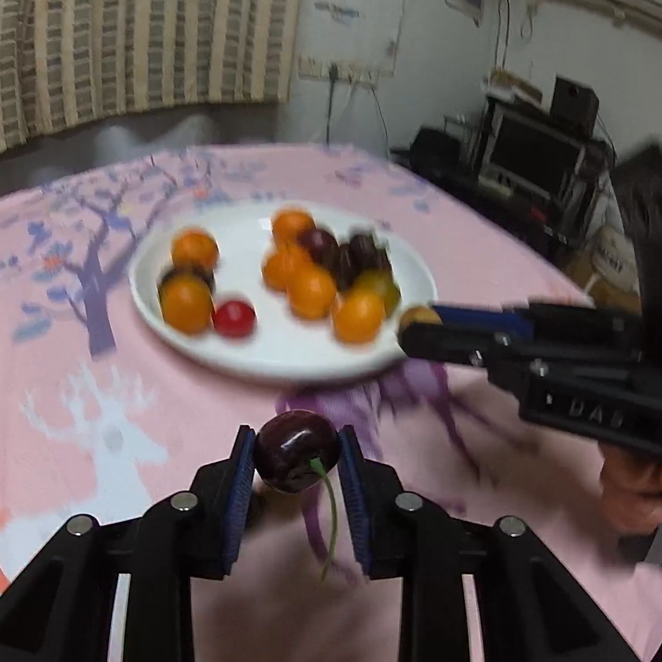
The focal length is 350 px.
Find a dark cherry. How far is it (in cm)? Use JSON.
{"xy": [297, 451], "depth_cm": 10.7}
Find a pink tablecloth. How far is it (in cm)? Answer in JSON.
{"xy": [17, 375], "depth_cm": 20.4}
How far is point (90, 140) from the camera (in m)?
0.767
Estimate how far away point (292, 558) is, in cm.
15.0
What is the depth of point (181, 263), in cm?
26.0
